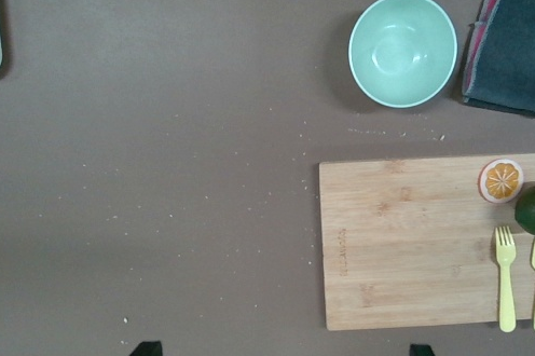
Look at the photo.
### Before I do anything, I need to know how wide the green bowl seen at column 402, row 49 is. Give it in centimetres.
About 12.2 cm.

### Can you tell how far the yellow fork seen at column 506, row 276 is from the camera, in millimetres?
566 mm.

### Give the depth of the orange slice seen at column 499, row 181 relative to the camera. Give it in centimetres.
Estimated at 53.4 cm.

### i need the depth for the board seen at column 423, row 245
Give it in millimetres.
Somewhere near 559 mm.

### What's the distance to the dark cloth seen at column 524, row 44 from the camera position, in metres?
It's about 0.494 m away.

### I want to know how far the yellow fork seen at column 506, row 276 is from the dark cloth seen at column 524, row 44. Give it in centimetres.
Close to 29.8 cm.

